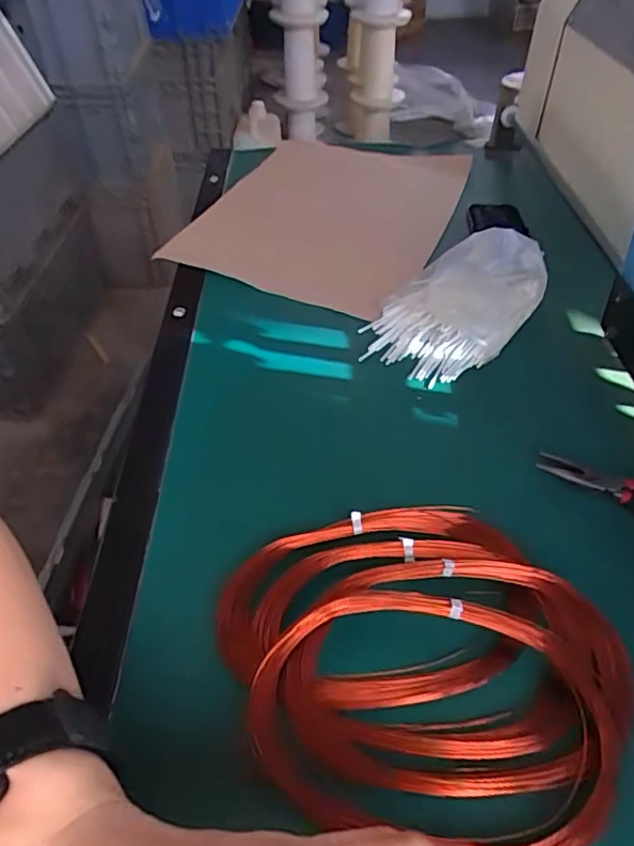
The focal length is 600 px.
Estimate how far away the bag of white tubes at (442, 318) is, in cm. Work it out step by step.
Edge pixels: (359, 361), (517, 231)
True size ≈ 17.2 cm
Apparent size = √((517 - 359)² + (361 - 231)²) = 205 px
Depth = focal length × true size / apparent size = 600 × 17.2 / 205 = 50.3 cm
